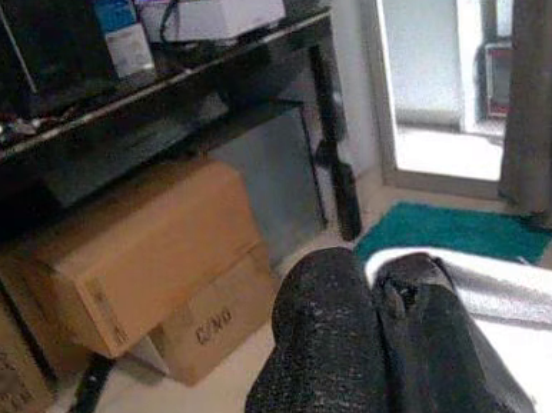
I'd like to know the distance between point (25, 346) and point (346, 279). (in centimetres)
135.4 centimetres

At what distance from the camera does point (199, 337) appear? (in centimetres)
126.3 centimetres

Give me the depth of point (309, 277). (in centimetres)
7.9 centimetres

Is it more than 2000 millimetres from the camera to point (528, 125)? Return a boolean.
False

